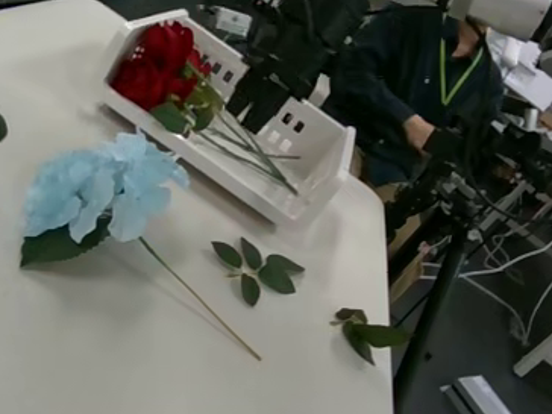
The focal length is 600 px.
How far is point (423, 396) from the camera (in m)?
2.114
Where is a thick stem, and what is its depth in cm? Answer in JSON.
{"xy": [246, 345], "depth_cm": 60.5}
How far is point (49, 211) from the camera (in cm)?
54.6
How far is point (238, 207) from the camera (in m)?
0.829
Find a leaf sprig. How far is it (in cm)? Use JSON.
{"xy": [250, 267], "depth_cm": 72.0}
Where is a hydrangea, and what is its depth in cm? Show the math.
Pixel: (129, 179)
Endpoints: (28, 192), (187, 183)
Size in the image = √((187 - 28)² + (192 - 183)²) = 159 px
True size ≈ 15.4 cm
Distance from the camera = focal length × true size / size in the image = 600 × 15.4 / 159 = 58.1 cm
